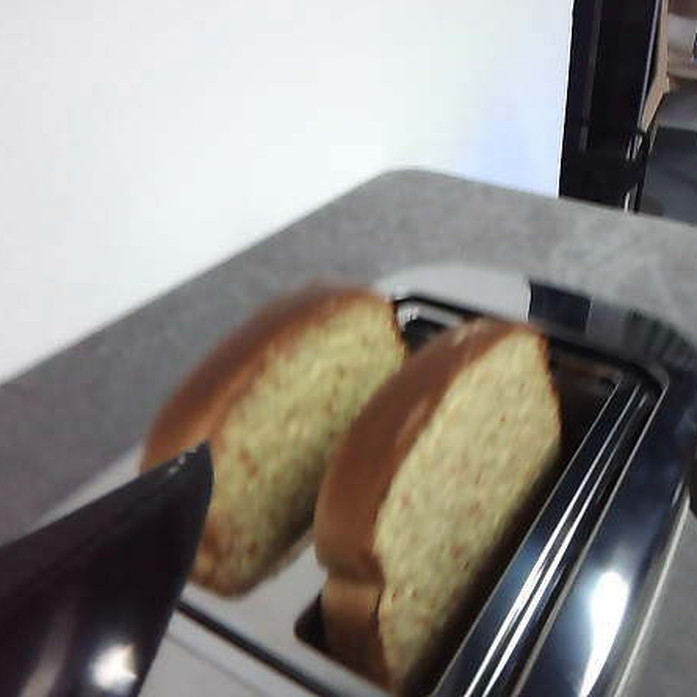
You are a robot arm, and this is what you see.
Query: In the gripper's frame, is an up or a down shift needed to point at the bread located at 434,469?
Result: down
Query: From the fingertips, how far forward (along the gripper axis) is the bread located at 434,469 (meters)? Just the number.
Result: 0.042
